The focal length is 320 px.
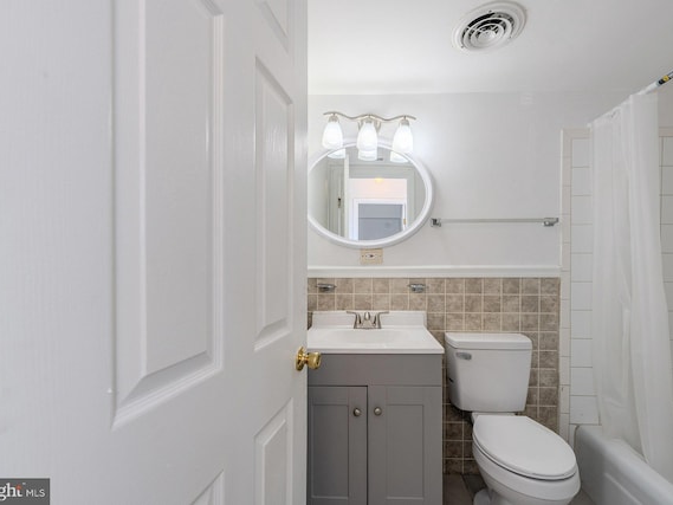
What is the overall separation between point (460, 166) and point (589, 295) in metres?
0.99

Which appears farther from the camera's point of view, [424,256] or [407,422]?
[424,256]

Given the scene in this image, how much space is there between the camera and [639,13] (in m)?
1.21

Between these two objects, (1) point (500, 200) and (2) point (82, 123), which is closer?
(2) point (82, 123)

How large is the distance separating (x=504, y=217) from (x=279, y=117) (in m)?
1.49

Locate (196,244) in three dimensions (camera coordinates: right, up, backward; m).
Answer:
(-0.19, 0.01, -0.44)

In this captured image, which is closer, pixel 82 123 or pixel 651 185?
pixel 82 123

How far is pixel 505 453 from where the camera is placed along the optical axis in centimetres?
123

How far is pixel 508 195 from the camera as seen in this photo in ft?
5.75

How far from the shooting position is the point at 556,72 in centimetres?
158

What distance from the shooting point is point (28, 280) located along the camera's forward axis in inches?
9.6

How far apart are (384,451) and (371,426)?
113mm

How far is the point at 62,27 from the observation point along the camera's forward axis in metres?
0.26

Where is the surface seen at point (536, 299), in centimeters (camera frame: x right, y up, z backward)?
(110, -26, -172)

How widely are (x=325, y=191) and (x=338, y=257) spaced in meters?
0.39

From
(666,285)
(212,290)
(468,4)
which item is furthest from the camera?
(666,285)

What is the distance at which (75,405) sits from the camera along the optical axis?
275 millimetres

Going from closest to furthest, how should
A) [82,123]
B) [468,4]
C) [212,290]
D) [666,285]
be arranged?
[82,123], [212,290], [468,4], [666,285]

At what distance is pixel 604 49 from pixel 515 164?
0.59m

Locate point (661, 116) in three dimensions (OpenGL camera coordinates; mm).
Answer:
(1754, 732, -1665)

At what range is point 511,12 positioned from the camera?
1.20 m

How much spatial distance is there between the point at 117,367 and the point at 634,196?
1.82 metres

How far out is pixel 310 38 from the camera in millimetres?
1388
